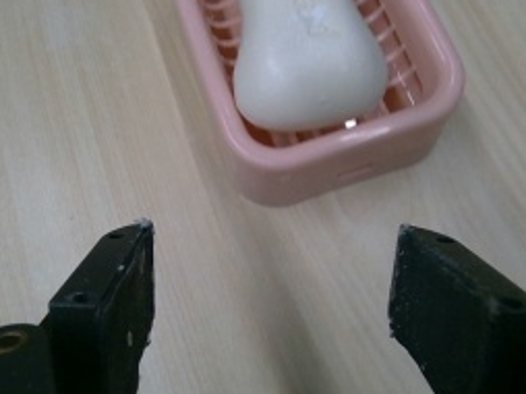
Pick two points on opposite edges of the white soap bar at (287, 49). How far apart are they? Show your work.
Actual size: about 4.3 cm
Edge pixels: (239, 53), (375, 42)
Size in pixels = sqrt((375 - 239)^2 + (53 - 42)^2) = 136 px
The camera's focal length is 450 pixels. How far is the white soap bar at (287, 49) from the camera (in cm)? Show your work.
Depth = focal length * actual size / size in pixels = 450 * 4.3 / 136 = 14.2 cm
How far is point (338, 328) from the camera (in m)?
0.160
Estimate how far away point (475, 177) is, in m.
0.170
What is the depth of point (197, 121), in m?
0.188
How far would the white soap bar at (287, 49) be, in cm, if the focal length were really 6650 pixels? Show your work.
Depth = focal length * actual size / size in pixels = 6650 * 4.3 / 136 = 210.3 cm
